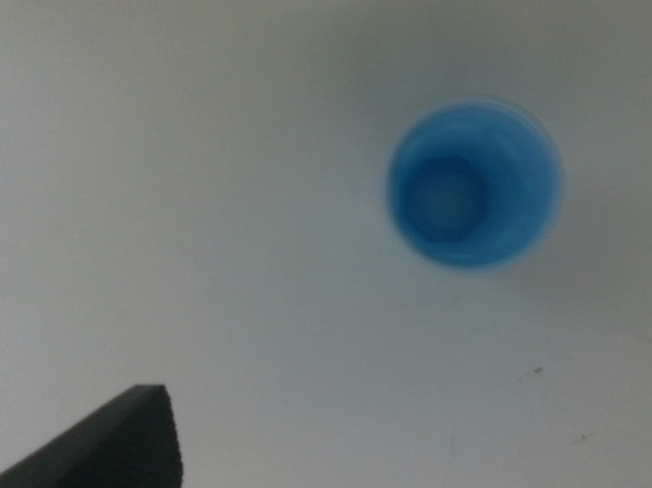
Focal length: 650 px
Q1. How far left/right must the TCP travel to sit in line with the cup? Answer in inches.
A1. 1.2 inches to the right.

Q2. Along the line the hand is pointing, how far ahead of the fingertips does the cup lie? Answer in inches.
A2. 8.6 inches.

